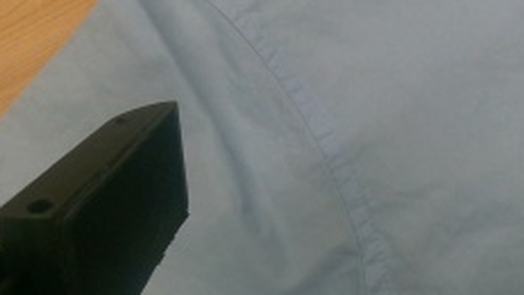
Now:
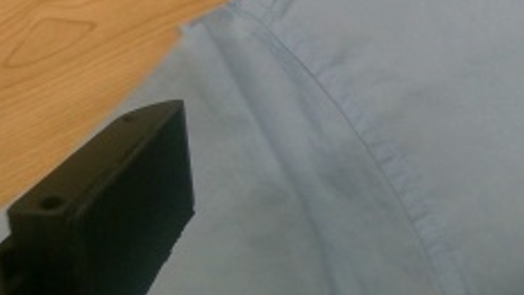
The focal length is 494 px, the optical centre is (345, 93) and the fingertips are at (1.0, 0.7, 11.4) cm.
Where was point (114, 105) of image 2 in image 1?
[49, 60]
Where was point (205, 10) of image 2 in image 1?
out of view
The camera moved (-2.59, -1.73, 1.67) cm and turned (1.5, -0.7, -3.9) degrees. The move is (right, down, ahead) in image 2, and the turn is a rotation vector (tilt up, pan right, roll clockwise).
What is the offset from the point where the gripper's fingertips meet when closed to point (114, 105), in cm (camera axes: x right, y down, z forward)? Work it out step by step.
Match in image 1: (49, 60)
Lens distortion: small
Without the rotation = (49, 60) rotated by (-1.5, 0.7, 3.9) degrees = (60, 53)
Shift in x = 60 - 114 = -54 px
Pixels from centre = 60 - 345 = -285 px
Depth = (focal length · move right - pixels from centre · move ahead) / shift = (494 · (-2.59) - (-285) · 1.67) / (-54) = (-1279.46 - (-475.95)) / (-54) = -803.51 / (-54) = 14.9 cm
Right of the camera = (x - centre x) · depth / focal length = (114 - 345) · 14.9 / 494 = -7.0 cm
Down from the camera = (y - centre y) · depth / focal length = (105 - 93) · 14.9 / 494 = 0.4 cm
Offset = (right, down, depth) - fingertips = (-7.0, 0.4, 14.9) - (1.0, 0.7, 11.4) = (-8.0, -0.3, 3.5) cm
Is that point where the fingertips would close? no
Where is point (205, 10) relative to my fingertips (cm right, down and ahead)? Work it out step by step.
Match in image 1: out of view, so can't triangulate
Depth ≈ 17.1 cm
Right of the camera = (x - centre x) · depth / focal length = (205 - 345) · 17.1 / 494 = -4.8 cm
Down from the camera = (y - centre y) · depth / focal length = (10 - 93) · 17.1 / 494 = -2.9 cm
Offset = (right, down, depth) - fingertips = (-4.8, -2.9, 17.1) - (1.0, 0.7, 11.4) = (-5.8, -3.6, 5.7) cm
Is that point where the fingertips would close? no
